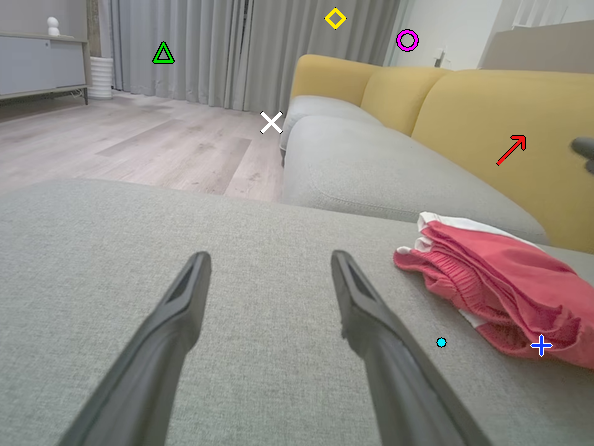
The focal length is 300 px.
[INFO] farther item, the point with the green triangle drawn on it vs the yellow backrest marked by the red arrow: The point with the green triangle drawn on it.
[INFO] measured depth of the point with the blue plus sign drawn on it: 20 cm.
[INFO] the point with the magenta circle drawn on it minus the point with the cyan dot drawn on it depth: 261 cm.
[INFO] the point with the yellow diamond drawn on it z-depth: 326 cm.
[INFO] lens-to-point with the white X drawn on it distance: 319 cm.
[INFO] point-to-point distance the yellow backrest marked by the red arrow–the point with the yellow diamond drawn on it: 306 cm.
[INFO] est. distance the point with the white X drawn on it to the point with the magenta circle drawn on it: 143 cm.
